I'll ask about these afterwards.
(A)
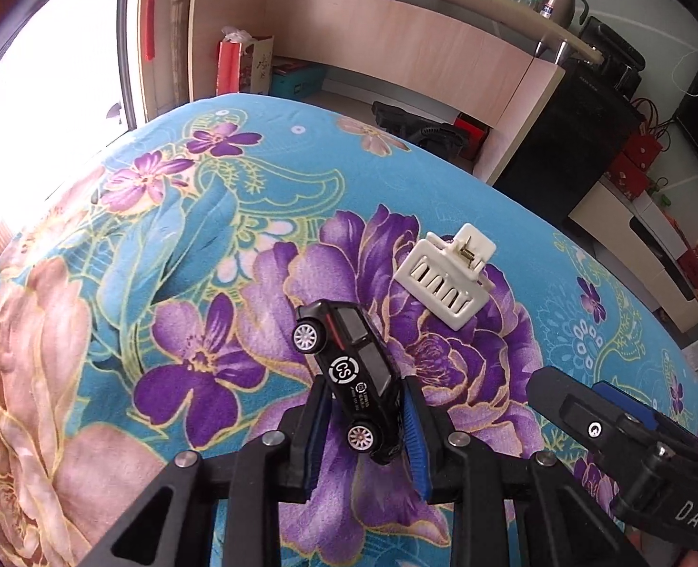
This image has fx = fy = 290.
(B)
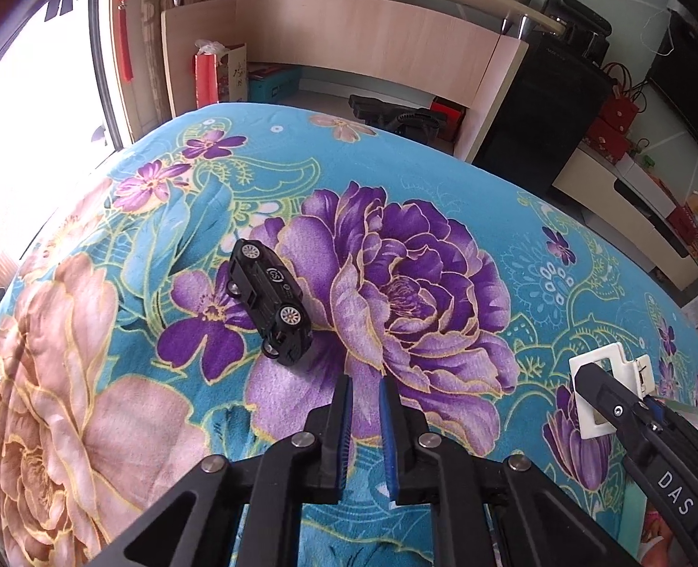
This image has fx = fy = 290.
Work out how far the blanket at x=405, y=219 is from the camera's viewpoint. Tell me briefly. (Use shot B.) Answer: 9.1 inches from the camera.
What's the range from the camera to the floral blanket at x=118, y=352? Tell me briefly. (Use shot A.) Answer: Roughly 4.4 inches from the viewpoint.
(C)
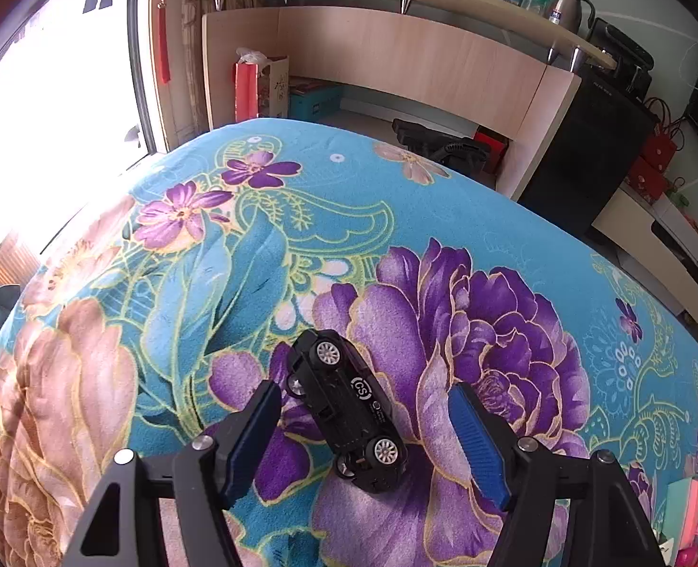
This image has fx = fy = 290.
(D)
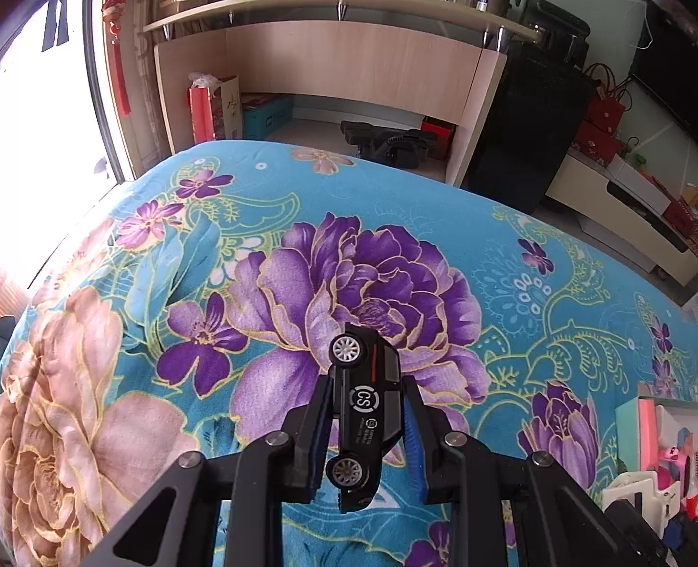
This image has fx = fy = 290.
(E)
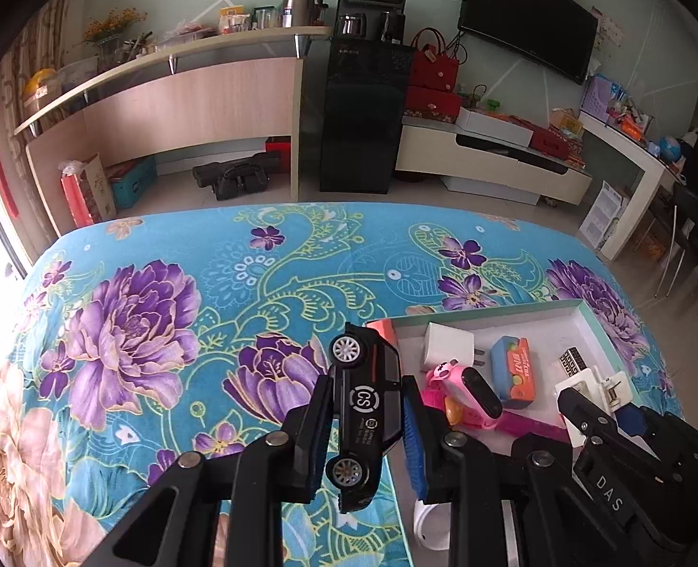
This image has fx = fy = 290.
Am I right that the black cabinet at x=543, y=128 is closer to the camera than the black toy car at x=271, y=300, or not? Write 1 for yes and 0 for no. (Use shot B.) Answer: 0
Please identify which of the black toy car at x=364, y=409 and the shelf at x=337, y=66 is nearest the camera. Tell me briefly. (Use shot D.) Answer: Should be the black toy car.
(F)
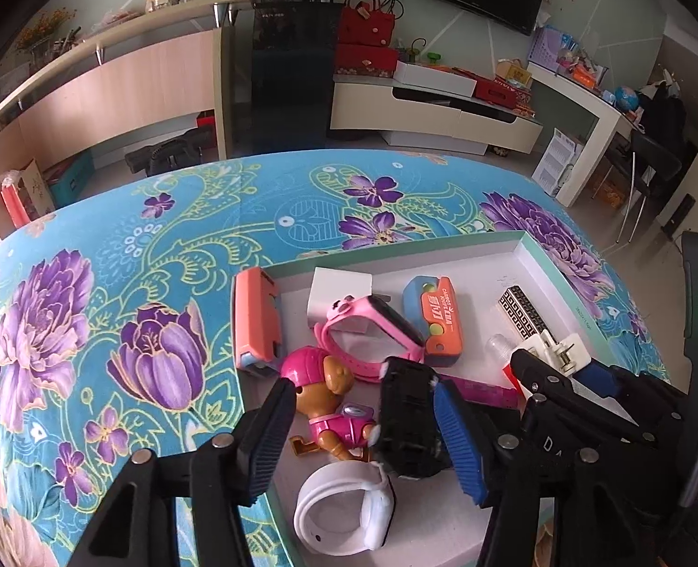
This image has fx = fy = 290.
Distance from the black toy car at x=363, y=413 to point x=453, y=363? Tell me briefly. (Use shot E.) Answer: It comes to 5.2 inches.
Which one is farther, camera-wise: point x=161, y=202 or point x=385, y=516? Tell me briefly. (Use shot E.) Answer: Point x=161, y=202 is the more distant one.
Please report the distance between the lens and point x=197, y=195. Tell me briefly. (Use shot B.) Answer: Roughly 8.3 inches from the viewpoint.
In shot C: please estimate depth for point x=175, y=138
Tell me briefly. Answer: Its depth is about 41.1 inches.
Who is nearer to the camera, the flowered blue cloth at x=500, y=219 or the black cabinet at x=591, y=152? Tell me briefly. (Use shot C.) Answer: The flowered blue cloth sits closer.
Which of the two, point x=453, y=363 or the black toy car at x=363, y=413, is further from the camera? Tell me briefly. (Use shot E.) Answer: I'd go with point x=453, y=363.
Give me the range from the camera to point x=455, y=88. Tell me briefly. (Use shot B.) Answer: I'd say 39.5 inches.
